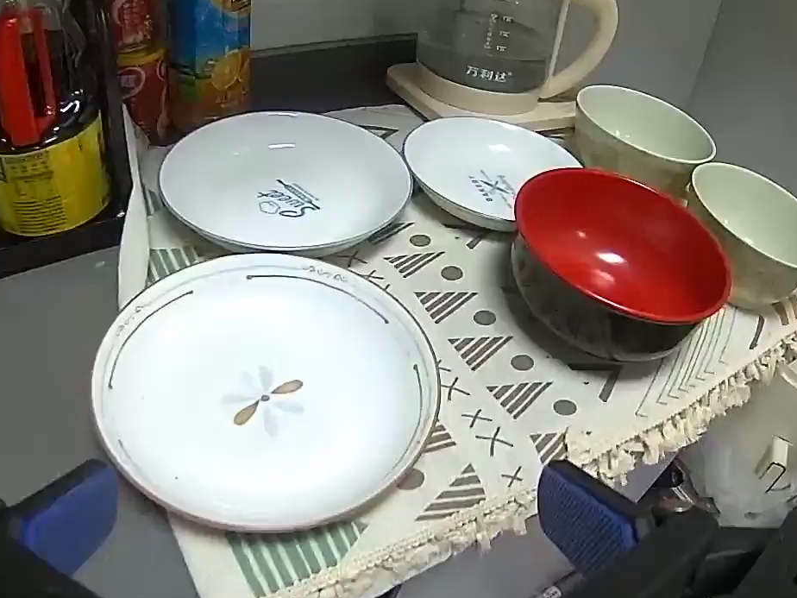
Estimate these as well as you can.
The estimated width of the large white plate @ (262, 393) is 192 mm.
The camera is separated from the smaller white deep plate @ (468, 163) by 572 mm.
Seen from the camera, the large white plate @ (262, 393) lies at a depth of 376 mm.
